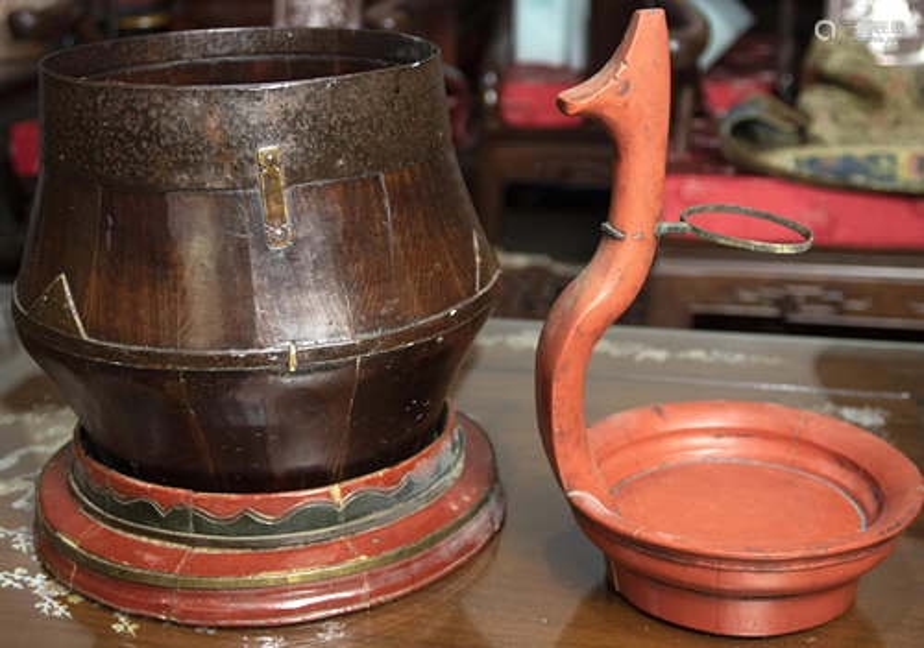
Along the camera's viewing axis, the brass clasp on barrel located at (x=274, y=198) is 98.8cm out.
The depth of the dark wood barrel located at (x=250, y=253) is 98.9cm.
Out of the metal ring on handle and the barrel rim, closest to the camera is the metal ring on handle.
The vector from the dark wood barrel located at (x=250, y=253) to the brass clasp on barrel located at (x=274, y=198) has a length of 3.8cm.
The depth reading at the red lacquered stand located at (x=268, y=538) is 104.8cm.
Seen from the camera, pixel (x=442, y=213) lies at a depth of 106.4cm.
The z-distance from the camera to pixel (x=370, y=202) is 101.9cm.
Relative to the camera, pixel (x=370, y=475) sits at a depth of 107.3cm.
